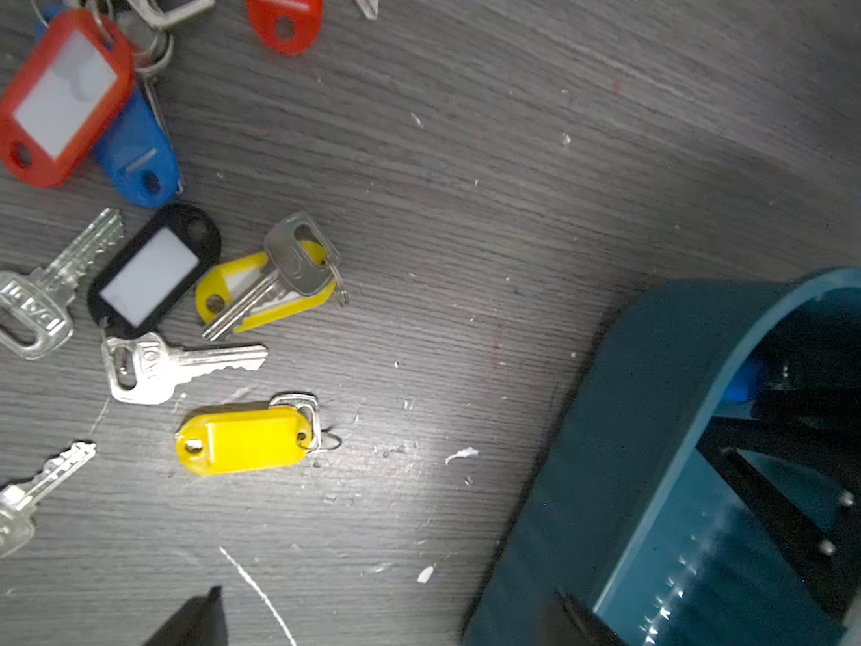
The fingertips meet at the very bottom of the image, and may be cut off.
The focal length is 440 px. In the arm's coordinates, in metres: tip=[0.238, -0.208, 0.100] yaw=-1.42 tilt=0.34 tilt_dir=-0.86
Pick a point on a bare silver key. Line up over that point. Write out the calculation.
Bare silver key: at (147, 367)
Spot straight below the gripper: (309, 452)
Offset right in the image: about -0.054 m
Offset up in the image: about 0.037 m
Image right, in the arm's axes = (cos(yaw), sin(yaw)) = (cos(-1.42), sin(-1.42)) = (0.150, -0.989)
Image up, in the arm's axes = (-sin(yaw), cos(yaw)) = (0.989, 0.150)
Move = offset right * image right + offset up * image up = -0.054 * (0.150, -0.989) + 0.037 * (0.989, 0.150) = (0.028, 0.059) m
New position = tip + move = (0.238, -0.208) + (0.028, 0.059) = (0.266, -0.149) m
Distance to move = sqrt(0.028^2 + 0.059^2) = 0.065 m
Lined up before the move (within 0.02 m)? 0.065 >= 0.02, so no
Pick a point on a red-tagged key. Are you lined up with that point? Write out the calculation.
Red-tagged key: at (69, 90)
Spot straight below the gripper: (309, 452)
Offset right in the image: about -0.062 m
Offset up in the image: about 0.112 m
Image right, in the arm's axes = (cos(yaw), sin(yaw)) = (cos(-1.42), sin(-1.42)) = (0.150, -0.989)
Image up, in the arm's axes = (-sin(yaw), cos(yaw)) = (0.989, 0.150)
Move = offset right * image right + offset up * image up = -0.062 * (0.150, -0.989) + 0.112 * (0.989, 0.150) = (0.101, 0.078) m
New position = tip + move = (0.238, -0.208) + (0.101, 0.078) = (0.339, -0.130) m
Distance to move = sqrt(0.101^2 + 0.078^2) = 0.128 m
Lined up (within 0.02 m)? 0.128 >= 0.02, so no
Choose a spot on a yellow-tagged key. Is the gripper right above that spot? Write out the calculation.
Yellow-tagged key: at (268, 437)
Spot straight below the gripper: (309, 452)
Offset right in the image: about -0.016 m
Offset up in the image: about 0.009 m
Image right, in the arm's axes = (cos(yaw), sin(yaw)) = (cos(-1.42), sin(-1.42)) = (0.150, -0.989)
Image up, in the arm's axes = (-sin(yaw), cos(yaw)) = (0.989, 0.150)
Move = offset right * image right + offset up * image up = -0.016 * (0.150, -0.989) + 0.009 * (0.989, 0.150) = (0.007, 0.017) m
New position = tip + move = (0.238, -0.208) + (0.007, 0.017) = (0.245, -0.191) m
Distance to move = sqrt(0.007^2 + 0.017^2) = 0.018 m
Lined up (within 0.02 m)? 0.018 < 0.02, so yes
